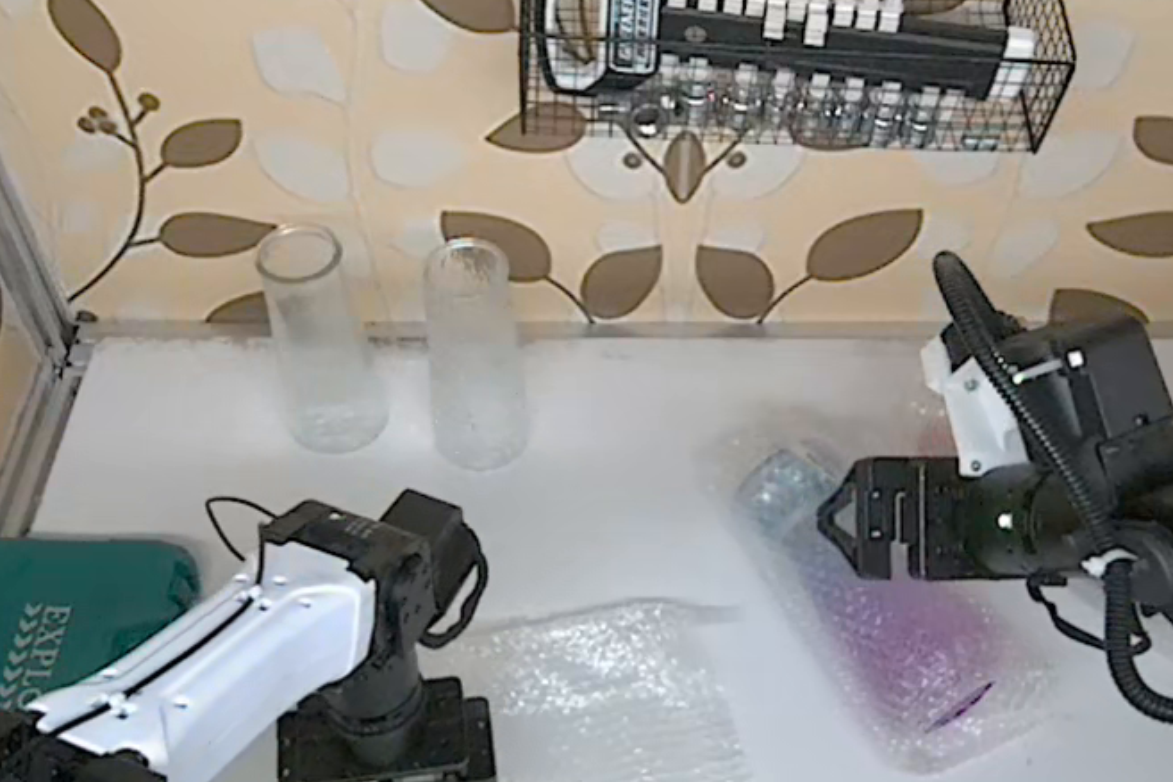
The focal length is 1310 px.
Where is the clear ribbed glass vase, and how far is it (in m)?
(482, 397), 1.092 m
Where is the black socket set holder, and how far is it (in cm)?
(611, 8), 85.4 cm
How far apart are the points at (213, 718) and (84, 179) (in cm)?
76.4
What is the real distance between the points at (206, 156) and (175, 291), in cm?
16.5
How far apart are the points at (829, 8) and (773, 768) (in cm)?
52.0
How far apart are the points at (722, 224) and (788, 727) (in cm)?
45.9
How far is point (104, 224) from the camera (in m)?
1.184
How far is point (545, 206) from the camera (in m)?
1.156
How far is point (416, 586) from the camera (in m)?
0.675
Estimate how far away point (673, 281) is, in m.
1.228
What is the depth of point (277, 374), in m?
1.096
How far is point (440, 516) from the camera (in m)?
0.759
